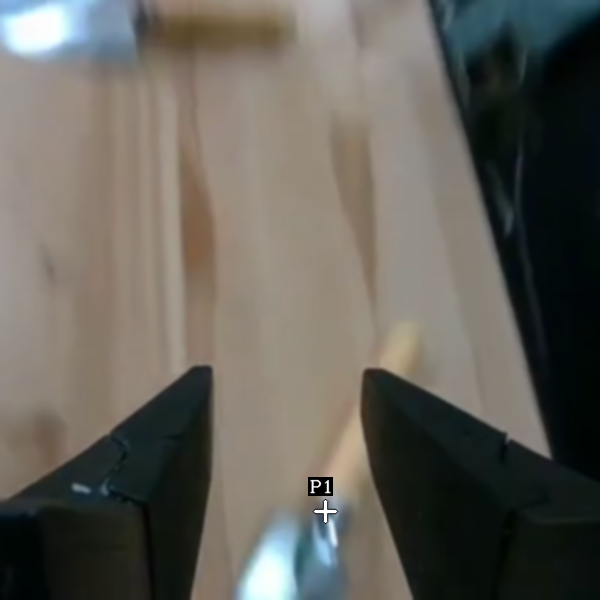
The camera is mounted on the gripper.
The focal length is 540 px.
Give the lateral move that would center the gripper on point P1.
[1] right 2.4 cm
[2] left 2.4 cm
1
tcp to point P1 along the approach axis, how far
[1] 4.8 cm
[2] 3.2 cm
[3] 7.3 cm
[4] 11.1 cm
3
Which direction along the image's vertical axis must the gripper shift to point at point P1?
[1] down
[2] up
1
